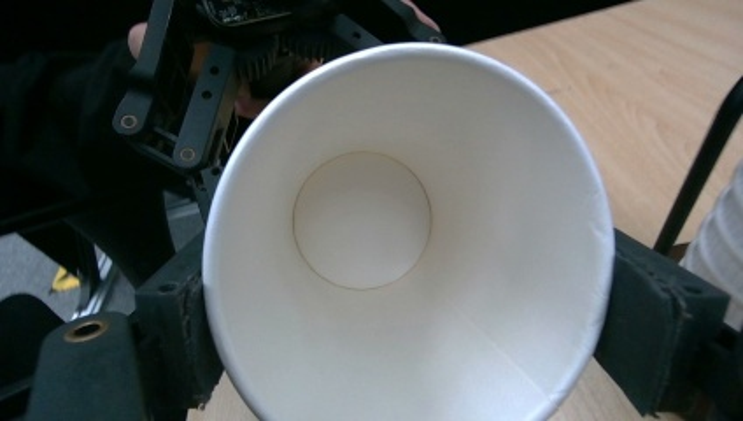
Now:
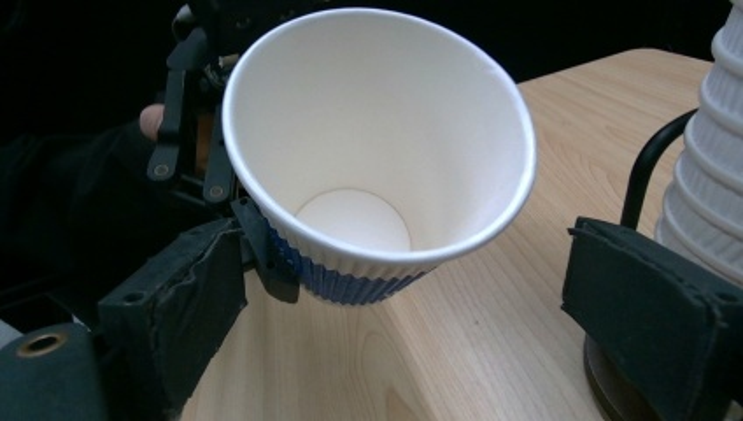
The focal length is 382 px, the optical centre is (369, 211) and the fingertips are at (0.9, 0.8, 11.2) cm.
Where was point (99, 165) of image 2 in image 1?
[106, 83]
